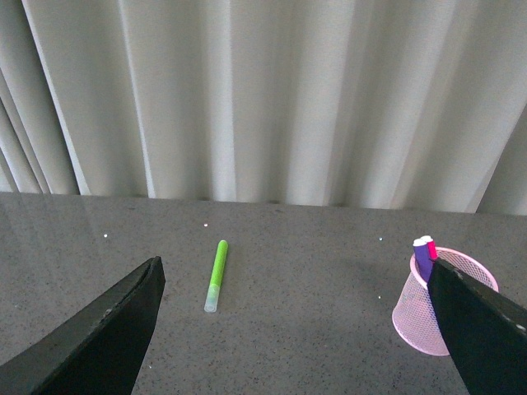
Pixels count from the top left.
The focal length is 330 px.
- L/R offset to the purple pen at column 422, row 251: right: 16.5 centimetres
- end effector to the purple pen at column 422, row 251 axial: 20.5 centimetres
